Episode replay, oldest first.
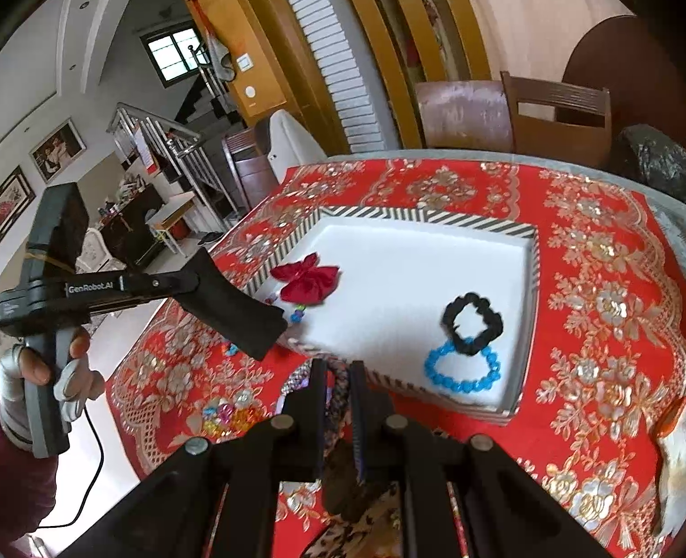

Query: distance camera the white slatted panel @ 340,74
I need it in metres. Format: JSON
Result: {"result_m": 0.95}
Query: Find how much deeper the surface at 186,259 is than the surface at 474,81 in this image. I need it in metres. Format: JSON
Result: {"result_m": 1.79}
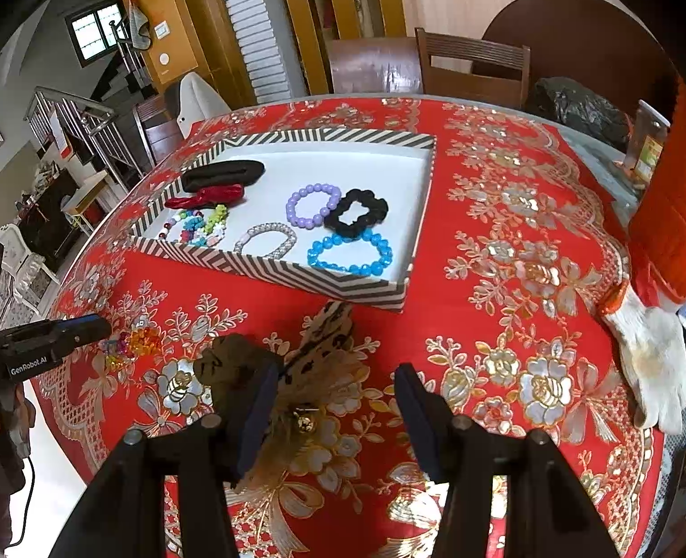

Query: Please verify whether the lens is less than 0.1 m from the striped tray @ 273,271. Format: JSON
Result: {"result": false}
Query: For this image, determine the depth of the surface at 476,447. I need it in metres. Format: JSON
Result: {"result_m": 0.06}
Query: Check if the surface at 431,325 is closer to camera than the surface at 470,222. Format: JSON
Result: {"result": true}
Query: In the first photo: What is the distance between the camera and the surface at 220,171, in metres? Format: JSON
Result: {"result_m": 2.17}
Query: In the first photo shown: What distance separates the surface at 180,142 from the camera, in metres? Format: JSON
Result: {"result_m": 1.91}
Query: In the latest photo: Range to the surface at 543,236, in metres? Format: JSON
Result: {"result_m": 0.22}
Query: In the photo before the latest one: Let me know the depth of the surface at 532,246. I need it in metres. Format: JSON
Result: {"result_m": 0.28}
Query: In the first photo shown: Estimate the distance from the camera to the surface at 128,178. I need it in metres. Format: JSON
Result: {"result_m": 2.89}
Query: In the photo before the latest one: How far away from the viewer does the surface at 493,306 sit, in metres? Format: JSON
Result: {"result_m": 0.25}
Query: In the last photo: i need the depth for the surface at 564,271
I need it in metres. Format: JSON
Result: {"result_m": 0.20}
